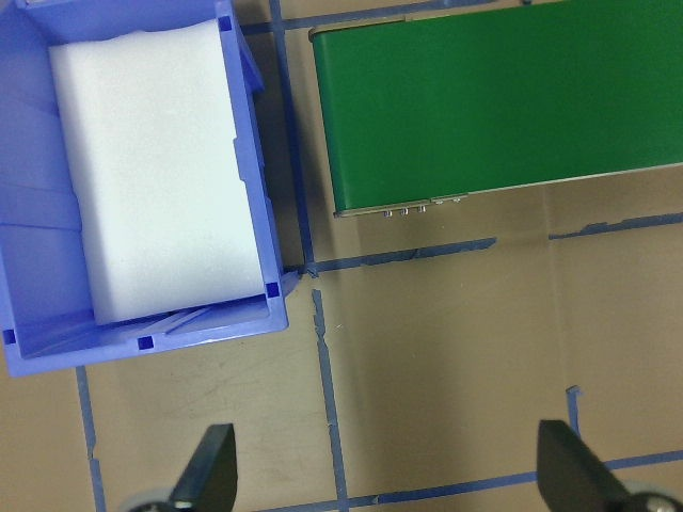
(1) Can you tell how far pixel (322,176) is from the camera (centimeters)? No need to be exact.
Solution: 49
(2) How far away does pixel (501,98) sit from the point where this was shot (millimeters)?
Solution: 413
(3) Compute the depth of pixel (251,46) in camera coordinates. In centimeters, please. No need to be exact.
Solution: 48
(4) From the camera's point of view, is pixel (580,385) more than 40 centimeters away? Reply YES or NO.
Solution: YES
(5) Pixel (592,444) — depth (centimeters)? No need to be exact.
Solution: 49
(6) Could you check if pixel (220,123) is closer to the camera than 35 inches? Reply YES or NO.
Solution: YES
